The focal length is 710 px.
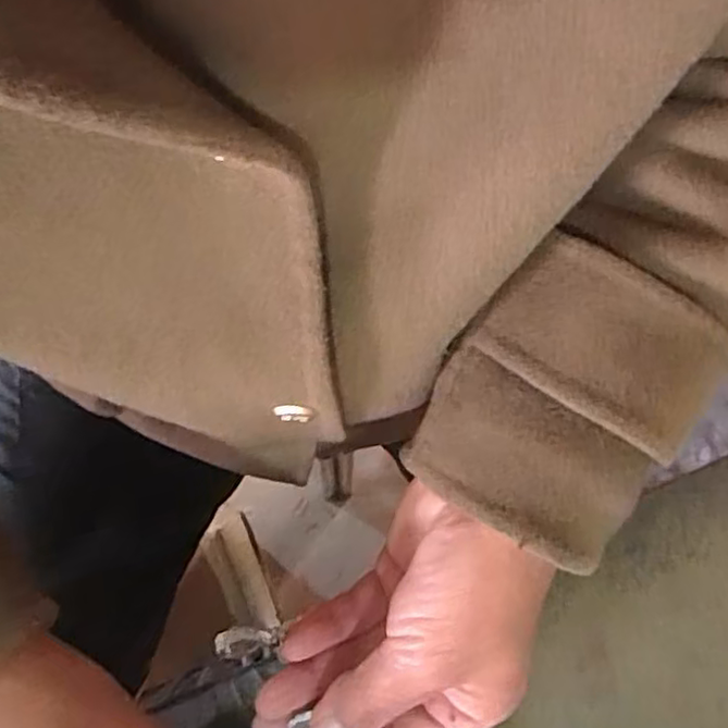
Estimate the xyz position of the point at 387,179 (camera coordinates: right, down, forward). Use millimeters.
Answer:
(7, -55, 206)

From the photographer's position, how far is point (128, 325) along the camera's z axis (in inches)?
8.81

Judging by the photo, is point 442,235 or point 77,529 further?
point 77,529

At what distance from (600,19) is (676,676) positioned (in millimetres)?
285

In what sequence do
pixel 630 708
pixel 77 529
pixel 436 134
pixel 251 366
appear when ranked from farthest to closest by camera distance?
pixel 77 529 > pixel 630 708 > pixel 251 366 > pixel 436 134

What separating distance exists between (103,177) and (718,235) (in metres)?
0.20

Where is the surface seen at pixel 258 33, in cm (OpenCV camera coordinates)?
(-2.3, -7.2, 14.9)

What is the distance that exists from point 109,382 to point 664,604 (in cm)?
26.2

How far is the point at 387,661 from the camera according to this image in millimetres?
256

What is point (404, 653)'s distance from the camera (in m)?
0.25

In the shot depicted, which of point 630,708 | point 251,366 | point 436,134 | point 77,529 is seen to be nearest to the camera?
point 436,134

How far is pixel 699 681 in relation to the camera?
325 millimetres

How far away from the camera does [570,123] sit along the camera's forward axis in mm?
177

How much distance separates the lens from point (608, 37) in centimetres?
16.2

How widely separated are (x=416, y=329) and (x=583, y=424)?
66mm

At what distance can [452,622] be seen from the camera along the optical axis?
9.66 inches

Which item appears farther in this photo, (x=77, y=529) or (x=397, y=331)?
(x=77, y=529)

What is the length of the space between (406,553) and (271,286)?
0.13 m

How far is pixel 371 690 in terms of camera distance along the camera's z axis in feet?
0.85

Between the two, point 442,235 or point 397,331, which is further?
point 397,331

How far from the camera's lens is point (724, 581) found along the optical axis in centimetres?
33.2

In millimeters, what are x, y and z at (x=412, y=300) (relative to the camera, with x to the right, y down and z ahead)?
(15, -21, 224)
